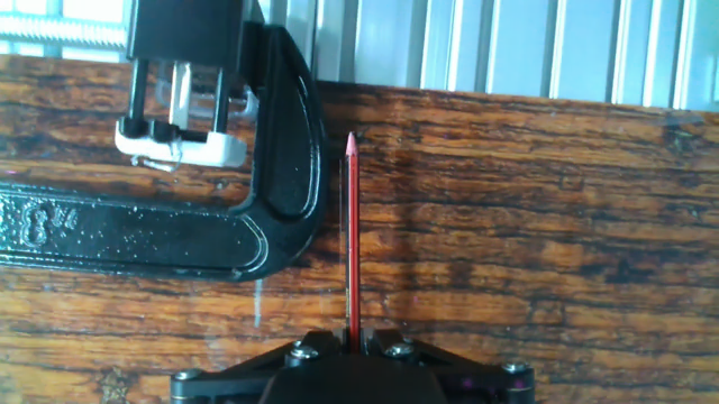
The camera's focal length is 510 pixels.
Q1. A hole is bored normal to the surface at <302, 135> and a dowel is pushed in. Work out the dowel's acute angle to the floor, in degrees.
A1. 84

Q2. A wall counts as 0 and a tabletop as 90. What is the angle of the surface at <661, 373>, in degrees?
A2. 90

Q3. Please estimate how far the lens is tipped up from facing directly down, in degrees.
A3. 5

